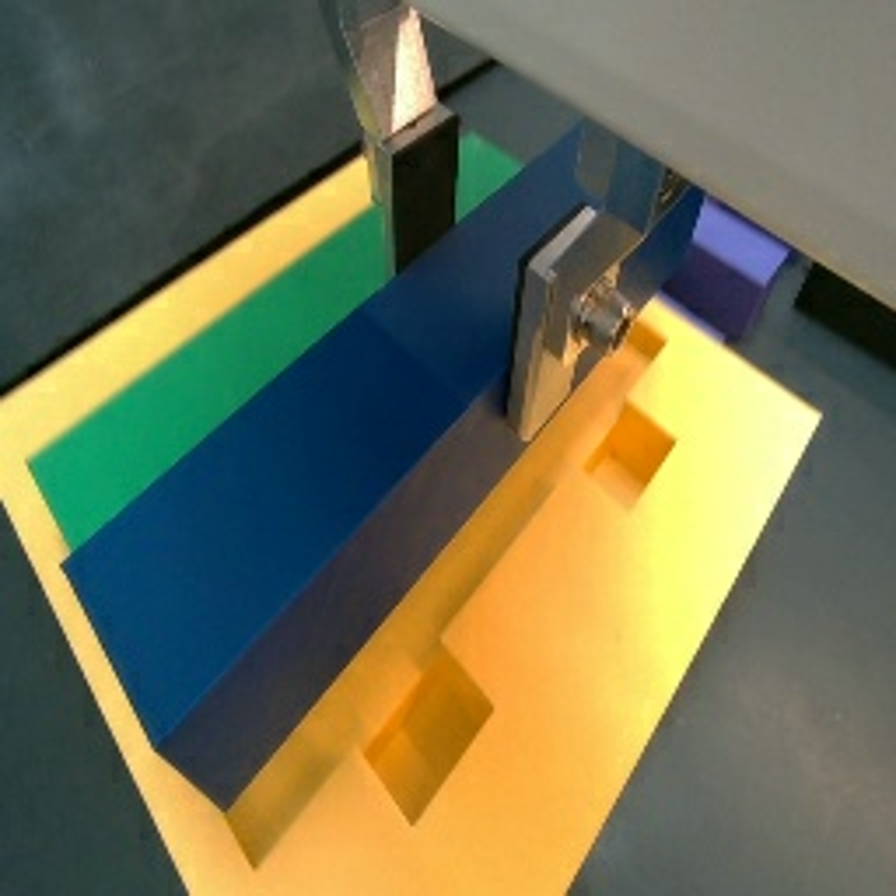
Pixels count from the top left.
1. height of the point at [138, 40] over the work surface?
Its height is 2.5 inches.
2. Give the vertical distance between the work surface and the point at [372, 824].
It's 1.9 inches up.
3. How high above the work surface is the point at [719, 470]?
Its height is 2.0 inches.
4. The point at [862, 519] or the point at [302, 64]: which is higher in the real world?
It's the point at [302, 64].
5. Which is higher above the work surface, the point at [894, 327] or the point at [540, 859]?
The point at [540, 859] is higher.
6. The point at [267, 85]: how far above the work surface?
It's 1.3 inches up.
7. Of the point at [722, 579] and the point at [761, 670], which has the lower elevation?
It's the point at [761, 670].
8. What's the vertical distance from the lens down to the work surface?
It's 8.1 inches up.
